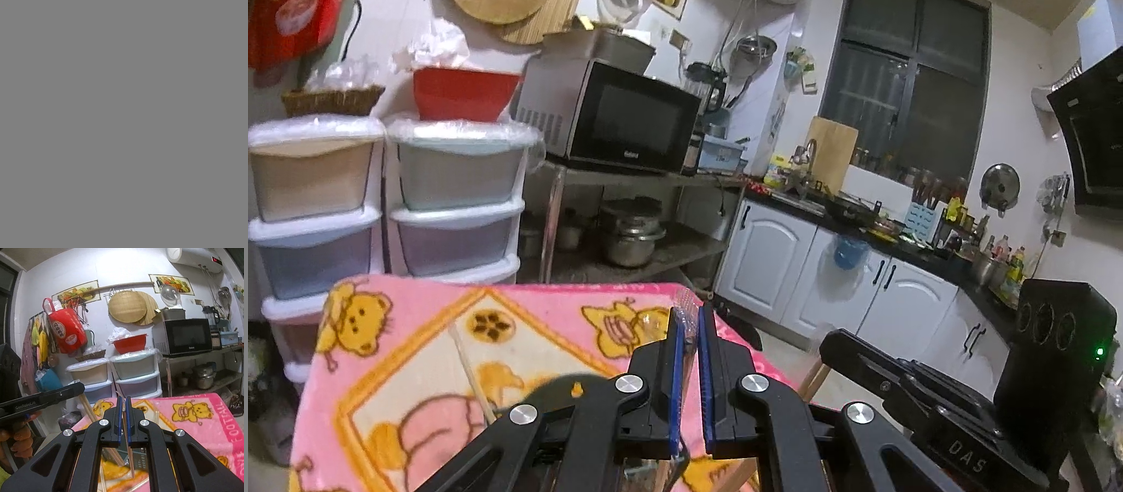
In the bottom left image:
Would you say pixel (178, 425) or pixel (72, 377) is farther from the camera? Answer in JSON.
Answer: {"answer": "pixel (72, 377)"}
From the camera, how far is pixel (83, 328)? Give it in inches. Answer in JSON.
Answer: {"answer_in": 39.5}
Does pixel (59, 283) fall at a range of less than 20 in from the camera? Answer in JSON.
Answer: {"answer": false}
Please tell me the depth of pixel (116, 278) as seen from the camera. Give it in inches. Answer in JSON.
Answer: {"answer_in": 39.5}
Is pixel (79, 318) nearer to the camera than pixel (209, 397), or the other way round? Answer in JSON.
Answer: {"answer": "pixel (209, 397)"}
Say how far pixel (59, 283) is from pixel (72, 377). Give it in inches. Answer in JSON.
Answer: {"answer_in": 47.1}
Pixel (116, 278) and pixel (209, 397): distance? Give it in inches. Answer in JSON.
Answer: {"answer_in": 55.9}
